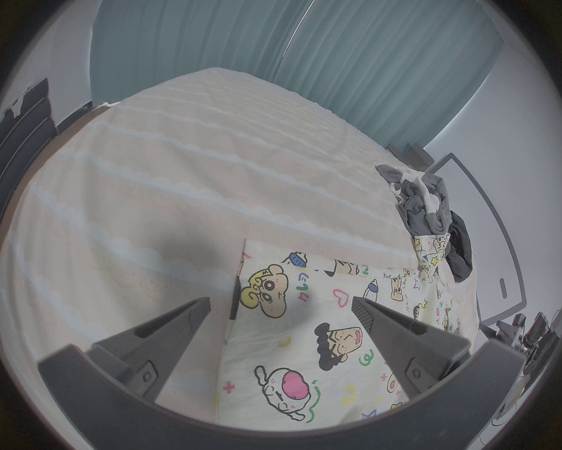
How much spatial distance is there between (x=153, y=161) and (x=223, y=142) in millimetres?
102

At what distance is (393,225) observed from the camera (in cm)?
28.9

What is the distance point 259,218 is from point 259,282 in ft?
0.216

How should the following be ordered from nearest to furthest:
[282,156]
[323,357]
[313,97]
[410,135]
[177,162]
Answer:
[323,357] → [177,162] → [282,156] → [313,97] → [410,135]

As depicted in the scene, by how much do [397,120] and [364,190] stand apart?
137.9 cm

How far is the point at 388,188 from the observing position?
418 millimetres

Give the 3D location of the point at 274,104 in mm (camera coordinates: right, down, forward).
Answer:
(-19, -381, 402)

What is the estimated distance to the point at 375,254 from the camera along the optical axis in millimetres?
204

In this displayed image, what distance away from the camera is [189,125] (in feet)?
0.635

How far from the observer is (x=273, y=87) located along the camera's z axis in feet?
1.920

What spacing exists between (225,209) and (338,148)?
0.382 metres

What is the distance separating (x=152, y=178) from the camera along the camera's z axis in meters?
0.126

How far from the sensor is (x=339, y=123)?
62.9cm

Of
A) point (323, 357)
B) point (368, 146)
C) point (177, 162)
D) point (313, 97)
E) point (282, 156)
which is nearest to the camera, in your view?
point (323, 357)

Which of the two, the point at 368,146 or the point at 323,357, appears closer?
the point at 323,357

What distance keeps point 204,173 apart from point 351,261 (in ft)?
0.677

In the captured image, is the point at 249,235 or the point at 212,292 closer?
the point at 212,292

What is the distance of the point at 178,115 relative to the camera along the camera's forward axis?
0.199m

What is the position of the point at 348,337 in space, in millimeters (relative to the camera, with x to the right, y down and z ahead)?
(65, 107, 117)

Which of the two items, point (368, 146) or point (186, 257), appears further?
point (368, 146)

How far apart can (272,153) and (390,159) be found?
0.895 meters

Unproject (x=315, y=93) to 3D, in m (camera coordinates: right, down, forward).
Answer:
(0.245, -0.941, 0.865)

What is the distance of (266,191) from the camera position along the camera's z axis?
179 millimetres
